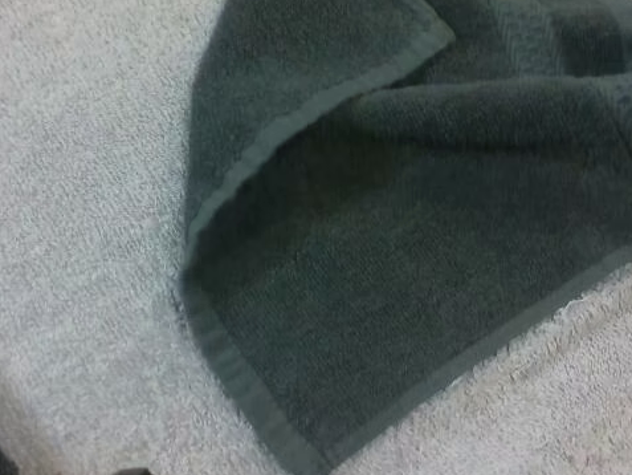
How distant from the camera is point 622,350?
0.307 m

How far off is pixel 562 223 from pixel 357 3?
0.118 metres

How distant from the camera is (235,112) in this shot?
12.04 inches

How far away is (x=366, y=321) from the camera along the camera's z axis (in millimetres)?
298

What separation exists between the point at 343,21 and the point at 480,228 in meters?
0.097

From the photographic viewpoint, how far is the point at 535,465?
0.958 ft

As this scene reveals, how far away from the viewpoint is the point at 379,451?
28.9cm

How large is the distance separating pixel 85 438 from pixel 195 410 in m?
0.038

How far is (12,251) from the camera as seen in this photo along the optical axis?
0.301m

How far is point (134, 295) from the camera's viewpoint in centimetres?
29.9

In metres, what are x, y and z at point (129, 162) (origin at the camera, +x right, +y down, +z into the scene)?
(-0.070, -0.028, 0.312)

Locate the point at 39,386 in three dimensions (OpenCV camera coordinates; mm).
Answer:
(-96, 52, 289)

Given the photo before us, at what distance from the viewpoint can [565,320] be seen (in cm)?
30.8

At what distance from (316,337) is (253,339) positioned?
0.074 feet

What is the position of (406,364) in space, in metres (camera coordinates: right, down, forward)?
(0.033, 0.047, 0.294)

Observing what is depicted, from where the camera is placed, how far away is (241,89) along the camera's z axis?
0.309 m

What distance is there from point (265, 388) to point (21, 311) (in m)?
0.091

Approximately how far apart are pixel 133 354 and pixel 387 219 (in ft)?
0.348
